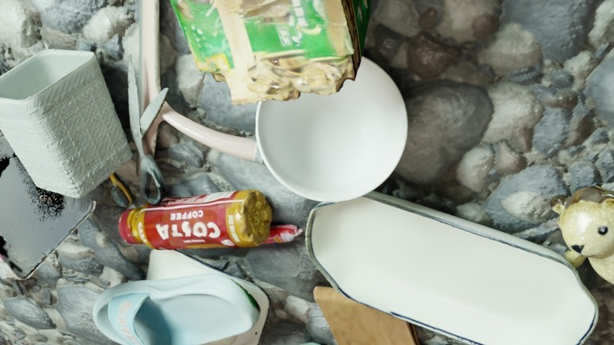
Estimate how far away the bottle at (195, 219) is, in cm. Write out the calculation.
Edges: (118, 222), (272, 217)
True size ≈ 16.3 cm
Size in the image = √((272 - 118)² + (222 - 217)²) = 154 px
Focal length ≈ 710 px
Distance = focal length · true size / size in the image = 710 · 16.3 / 154 = 75.1 cm
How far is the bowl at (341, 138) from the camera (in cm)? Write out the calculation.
Edges: (263, 163), (404, 101)
True size ≈ 12.5 cm
Size in the image = √((404 - 263)² + (163 - 101)²) = 154 px
Distance = focal length · true size / size in the image = 710 · 12.5 / 154 = 57.6 cm
